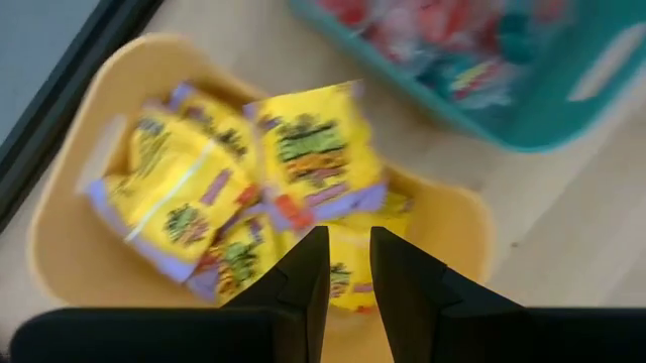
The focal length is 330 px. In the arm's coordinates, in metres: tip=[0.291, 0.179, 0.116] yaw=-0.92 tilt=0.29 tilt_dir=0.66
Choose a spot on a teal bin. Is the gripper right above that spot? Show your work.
Teal bin: at (550, 117)
Going straight down, the gripper lands at: (347, 218)
Error right in the picture ≈ 0.108 m
Error up in the picture ≈ 0.051 m
Picture right, in the arm's axes = (cos(yaw), sin(yaw)) = (cos(-0.92), sin(-0.92)) = (0.606, -0.796)
Picture up, in the arm's axes = (-sin(yaw), cos(yaw)) = (0.796, 0.606)
Move = error right · picture right + error up · picture up = 0.108 · (0.606, -0.796) + 0.051 · (0.796, 0.606) = (0.106, -0.055) m
New position = tip + move = (0.291, 0.179) + (0.106, -0.055) = (0.397, 0.124) m
Length of the move = √(0.106² + (-0.055)²) = 0.119 m
Lined up (within 0.02 m)? 0.119 ≥ 0.02, so no
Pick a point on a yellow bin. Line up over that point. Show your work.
Yellow bin: at (91, 271)
Going straight down, the gripper lands at: (347, 218)
Error right in the picture ≈ -0.136 m
Error up in the picture ≈ -0.031 m
Picture right, in the arm's axes = (cos(yaw), sin(yaw)) = (cos(-0.92), sin(-0.92)) = (0.606, -0.796)
Picture up, in the arm's axes = (-sin(yaw), cos(yaw)) = (0.796, 0.606)
Move = error right · picture right + error up · picture up = -0.136 · (0.606, -0.796) + (-0.031) · (0.796, 0.606) = (-0.107, 0.089) m
New position = tip + move = (0.291, 0.179) + (-0.107, 0.089) = (0.184, 0.268) m
Length of the move = √((-0.107)² + 0.089²) = 0.139 m
Lined up before the move (within 0.02 m)? 0.139 ≥ 0.02, so no
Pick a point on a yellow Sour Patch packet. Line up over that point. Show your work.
Yellow Sour Patch packet: at (223, 122)
Going straight down, the gripper lands at: (347, 218)
Error right in the picture ≈ -0.070 m
Error up in the picture ≈ 0.051 m
Picture right, in the arm's axes = (cos(yaw), sin(yaw)) = (cos(-0.92), sin(-0.92)) = (0.606, -0.796)
Picture up, in the arm's axes = (-sin(yaw), cos(yaw)) = (0.796, 0.606)
Move = error right · picture right + error up · picture up = -0.070 · (0.606, -0.796) + 0.051 · (0.796, 0.606) = (-0.002, 0.087) m
New position = tip + move = (0.291, 0.179) + (-0.002, 0.087) = (0.289, 0.266) m
Length of the move = √((-0.002)² + 0.087²) = 0.087 m
Lined up before the move (within 0.02 m)? 0.087 ≥ 0.02, so no
